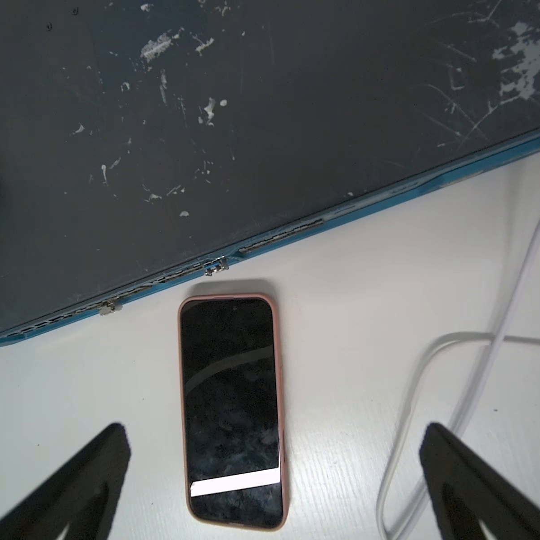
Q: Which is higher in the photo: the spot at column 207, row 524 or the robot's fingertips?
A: the robot's fingertips
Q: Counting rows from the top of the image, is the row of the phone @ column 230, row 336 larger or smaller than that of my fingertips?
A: smaller
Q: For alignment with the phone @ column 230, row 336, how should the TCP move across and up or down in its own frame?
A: left: 3.2 centimeters / down: 5.1 centimeters
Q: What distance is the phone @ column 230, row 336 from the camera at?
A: ~21.7 centimeters
